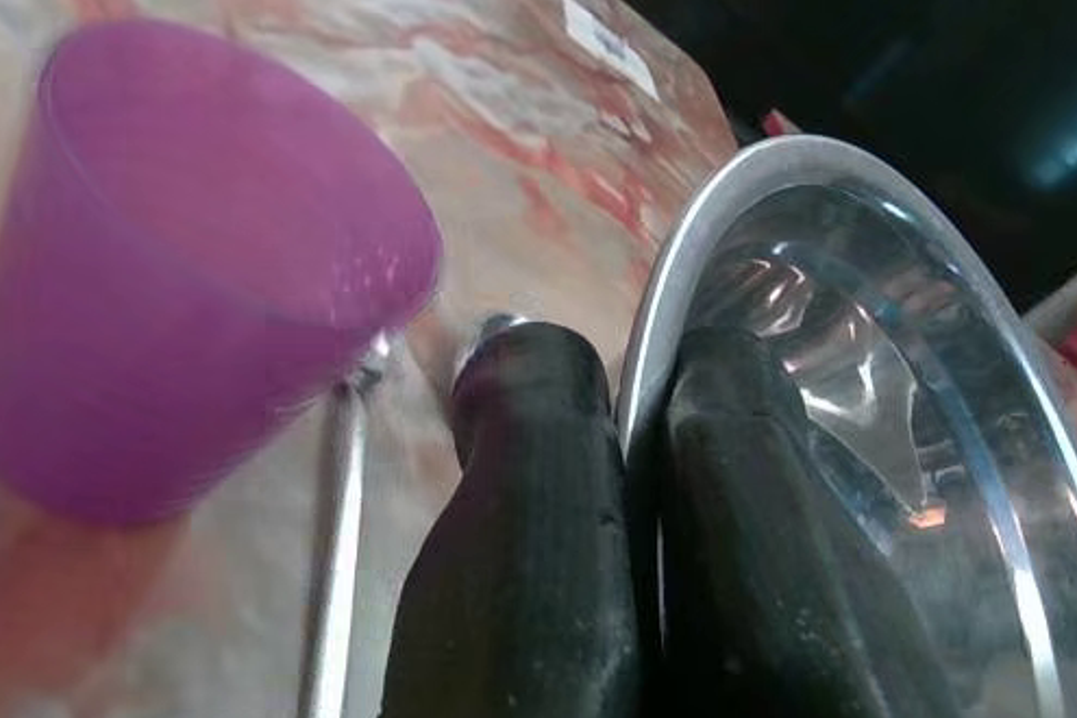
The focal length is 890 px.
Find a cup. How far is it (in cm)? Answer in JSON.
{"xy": [177, 273], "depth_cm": 12.6}
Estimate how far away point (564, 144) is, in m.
0.504
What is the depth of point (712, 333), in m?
0.099
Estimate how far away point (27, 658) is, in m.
0.157
